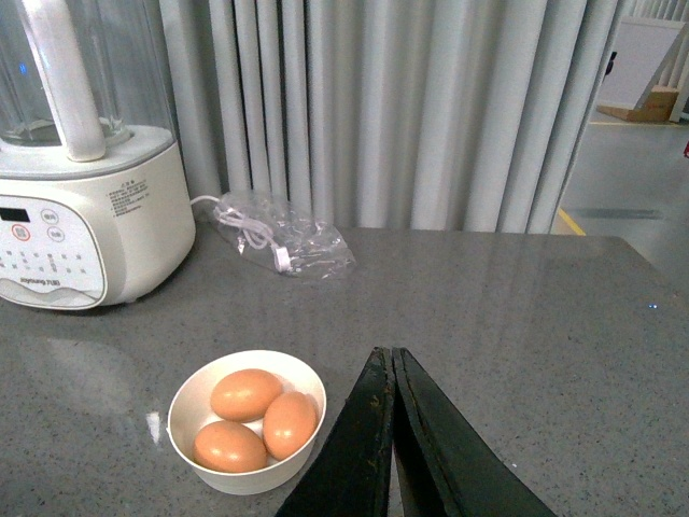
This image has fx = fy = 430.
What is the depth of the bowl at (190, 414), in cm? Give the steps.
True span ≈ 11.8 cm
Edge pixels: (195, 472), (305, 363)
Span in the image = √((305 - 195)² + (472 - 363)²) = 155 px
Depth = focal length × true span / span in the image = 430 × 11.8 / 155 = 32.7 cm
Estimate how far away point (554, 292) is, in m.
0.560
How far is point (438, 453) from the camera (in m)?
0.067
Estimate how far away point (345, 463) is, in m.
0.064
